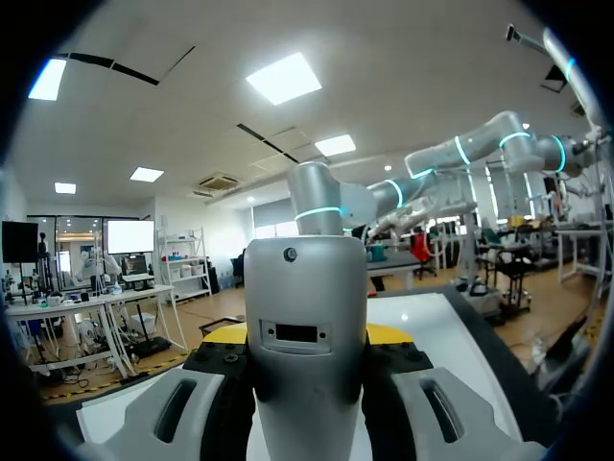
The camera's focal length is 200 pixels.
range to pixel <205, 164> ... 3.12m
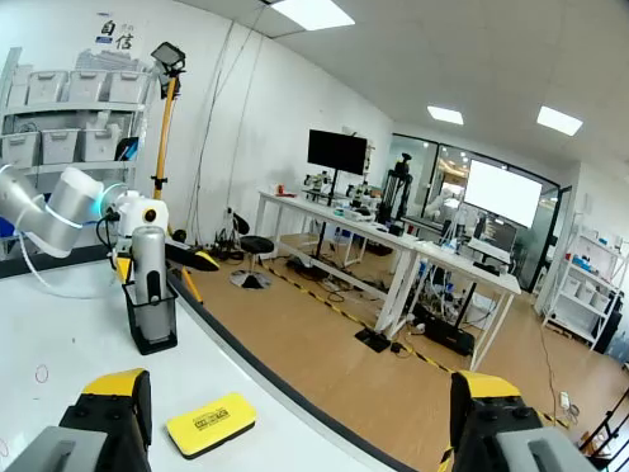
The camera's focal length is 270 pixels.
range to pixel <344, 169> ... 2.52m
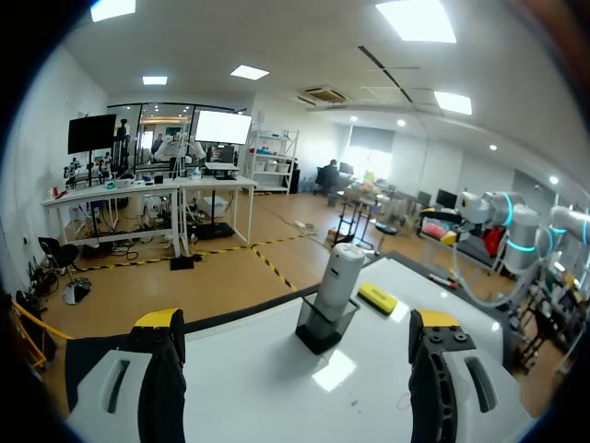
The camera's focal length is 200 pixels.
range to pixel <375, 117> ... 3.92m
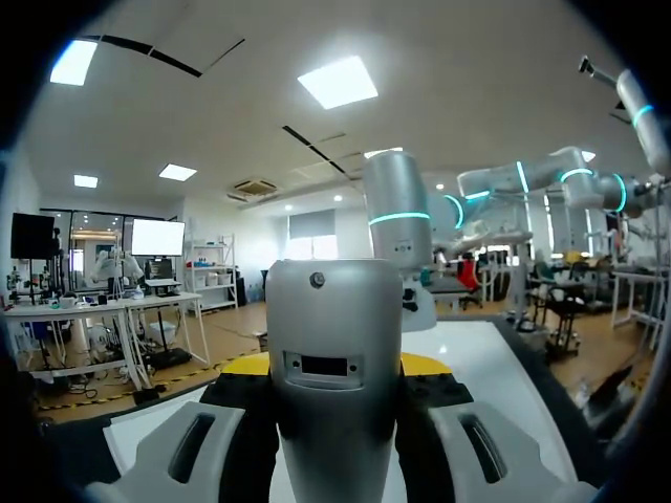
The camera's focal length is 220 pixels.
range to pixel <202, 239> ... 4.20m
